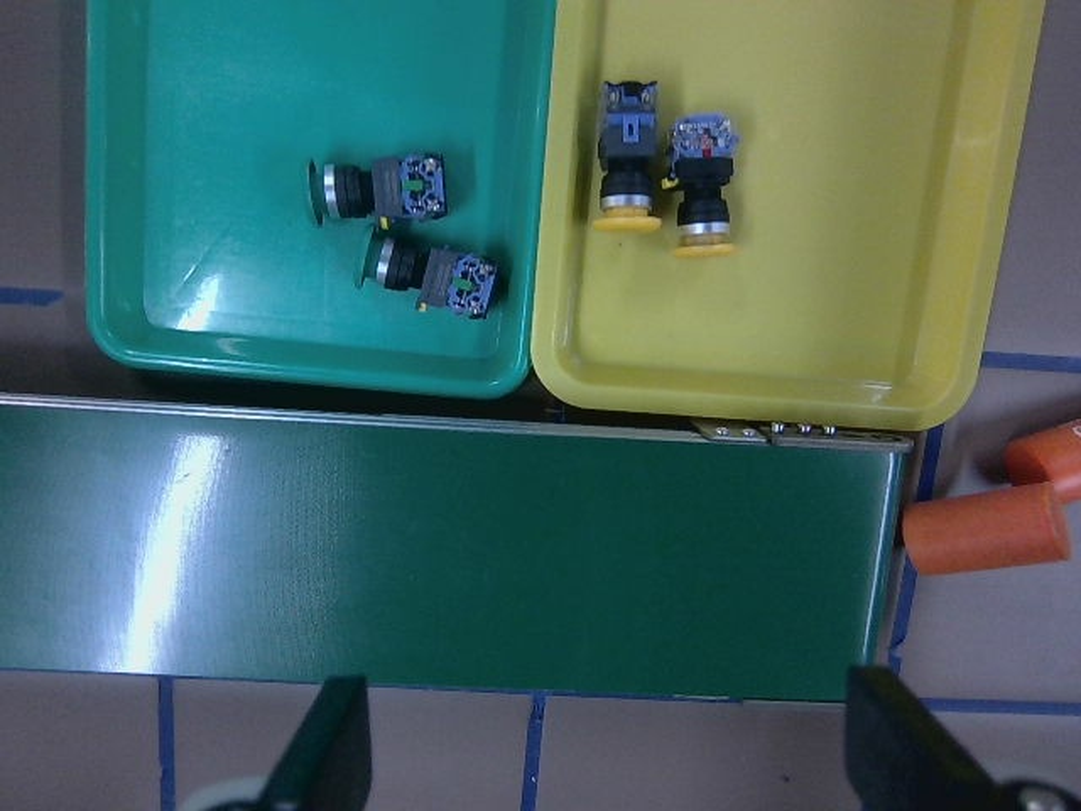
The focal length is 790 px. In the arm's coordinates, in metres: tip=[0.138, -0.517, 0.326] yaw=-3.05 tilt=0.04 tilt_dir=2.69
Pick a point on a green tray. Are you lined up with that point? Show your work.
Green tray: at (215, 274)
Spot straight below the gripper: (551, 451)
Gap right in the image ≈ -0.192 m
Gap up in the image ≈ 0.098 m
Image right, in the arm's axes = (cos(yaw), sin(yaw)) = (cos(-3.05), sin(-3.05)) = (-0.996, -0.091)
Image up, in the arm's axes = (-sin(yaw), cos(yaw)) = (0.091, -0.996)
Move = gap right × image right + gap up × image up = -0.192 × (-0.996, -0.091) + 0.098 × (0.091, -0.996) = (0.200, -0.080) m
Goal = tip + move = (0.138, -0.517) + (0.200, -0.080) = (0.338, -0.597) m
Distance to move = √(0.200² + (-0.080)²) = 0.215 m
Lined up (within 0.02 m)? 0.215 ≥ 0.02, so no
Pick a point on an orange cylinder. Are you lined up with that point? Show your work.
Orange cylinder: at (1000, 527)
Spot straight below the gripper: (551, 451)
Gap right in the image ≈ 0.262 m
Gap up in the image ≈ -0.057 m
Image right, in the arm's axes = (cos(yaw), sin(yaw)) = (cos(-3.05), sin(-3.05)) = (-0.996, -0.091)
Image up, in the arm's axes = (-sin(yaw), cos(yaw)) = (0.091, -0.996)
Move = gap right × image right + gap up × image up = 0.262 × (-0.996, -0.091) + (-0.057) × (0.091, -0.996) = (-0.266, 0.033) m
Goal = tip + move = (0.138, -0.517) + (-0.266, 0.033) = (-0.128, -0.484) m
Distance to move = √((-0.266)² + 0.033²) = 0.268 m
Lined up (within 0.02 m)? 0.268 ≥ 0.02, so no
